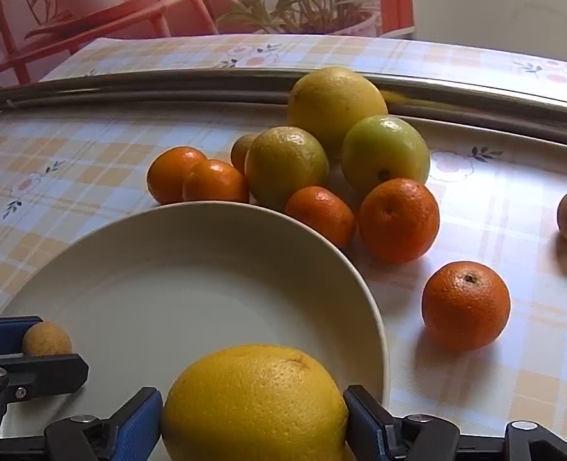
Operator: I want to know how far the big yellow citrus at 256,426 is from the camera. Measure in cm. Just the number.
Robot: 10.9
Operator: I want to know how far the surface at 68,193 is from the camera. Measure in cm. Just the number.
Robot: 33.2
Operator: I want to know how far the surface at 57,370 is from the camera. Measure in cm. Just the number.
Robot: 18.6
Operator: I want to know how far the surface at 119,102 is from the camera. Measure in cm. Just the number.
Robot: 42.1
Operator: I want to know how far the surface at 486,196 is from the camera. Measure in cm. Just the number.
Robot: 25.1
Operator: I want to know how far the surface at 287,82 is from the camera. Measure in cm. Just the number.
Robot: 33.6
